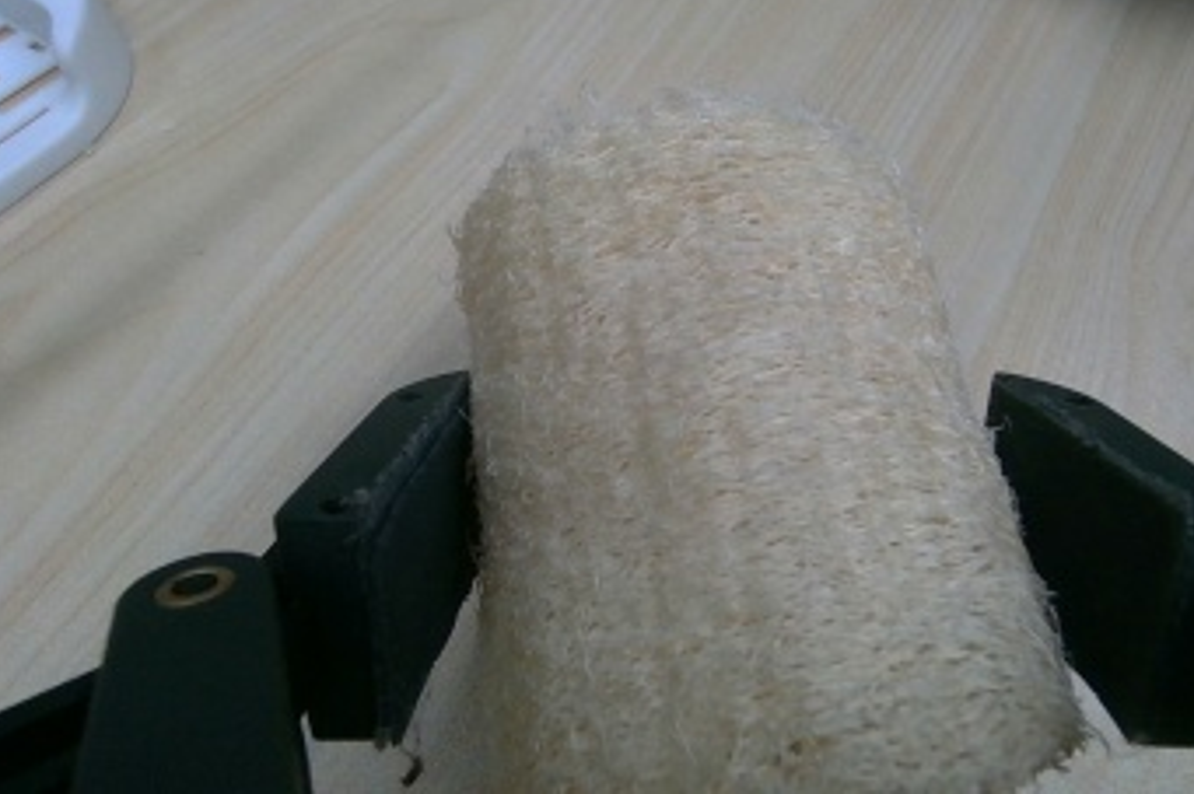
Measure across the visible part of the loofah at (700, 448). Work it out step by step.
Physical span ≈ 4.6 cm
Opposite edges: (477, 459), (988, 435)
Span in the image = √((988 - 477)² + (459 - 435)²) = 512 px
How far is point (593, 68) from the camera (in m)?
0.171
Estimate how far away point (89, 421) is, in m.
0.125
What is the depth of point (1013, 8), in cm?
19.2
